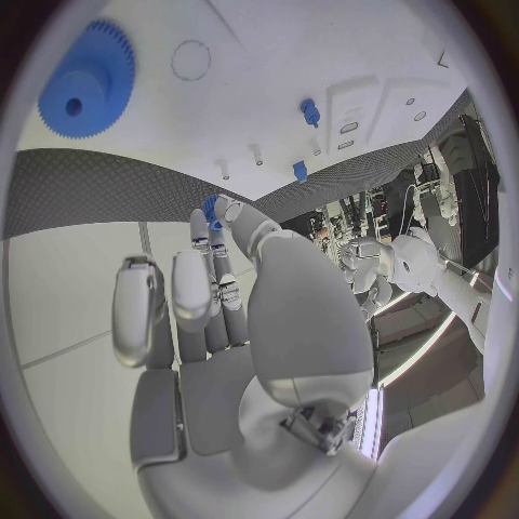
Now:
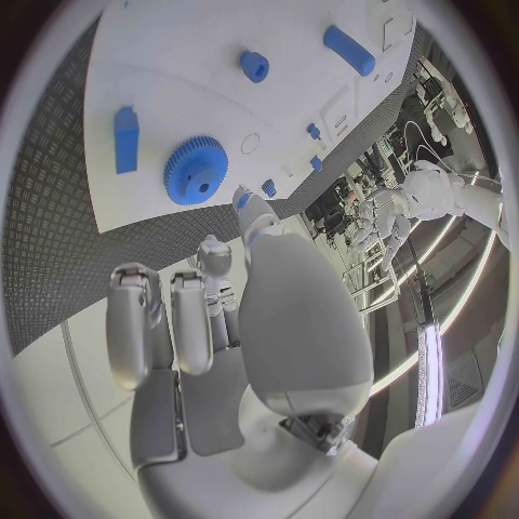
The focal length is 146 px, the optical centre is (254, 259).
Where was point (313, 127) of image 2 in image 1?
[311, 105]
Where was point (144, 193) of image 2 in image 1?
out of view
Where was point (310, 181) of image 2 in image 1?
[287, 194]
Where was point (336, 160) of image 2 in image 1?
[323, 185]
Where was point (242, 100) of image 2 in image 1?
out of view
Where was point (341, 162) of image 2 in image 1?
[326, 191]
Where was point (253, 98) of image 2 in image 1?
out of view
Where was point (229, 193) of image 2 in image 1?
[154, 147]
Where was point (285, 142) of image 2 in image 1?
[262, 101]
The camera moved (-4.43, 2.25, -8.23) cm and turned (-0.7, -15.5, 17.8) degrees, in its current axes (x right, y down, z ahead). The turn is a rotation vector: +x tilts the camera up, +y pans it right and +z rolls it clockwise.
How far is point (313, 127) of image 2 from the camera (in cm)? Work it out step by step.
In image 1: (311, 105)
Lens distortion: too large to triangulate
Depth: about 16.4 cm
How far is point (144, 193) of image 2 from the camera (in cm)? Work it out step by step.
In image 1: out of view, so can't triangulate
Depth: about 10.0 cm
